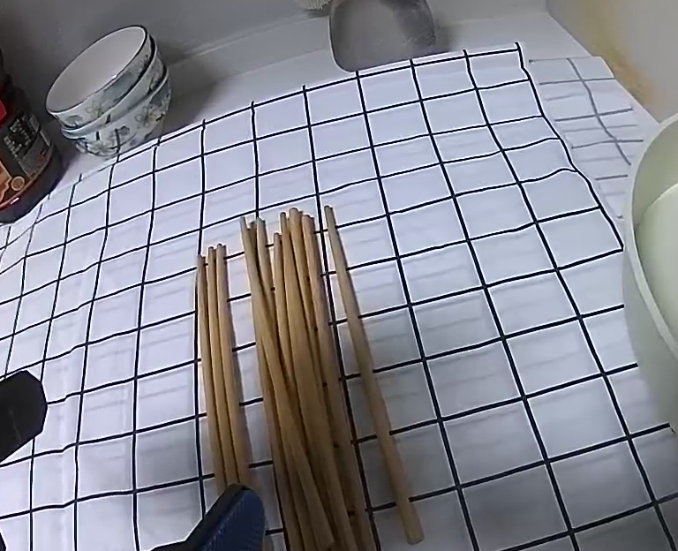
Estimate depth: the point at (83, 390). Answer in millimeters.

about 349mm

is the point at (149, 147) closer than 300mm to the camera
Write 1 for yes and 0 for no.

0

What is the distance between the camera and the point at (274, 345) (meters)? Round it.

about 0.33m

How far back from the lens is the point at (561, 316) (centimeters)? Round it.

about 30cm

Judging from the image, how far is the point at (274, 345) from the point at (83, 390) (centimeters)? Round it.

about 15cm

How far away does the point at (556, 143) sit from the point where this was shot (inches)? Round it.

about 15in

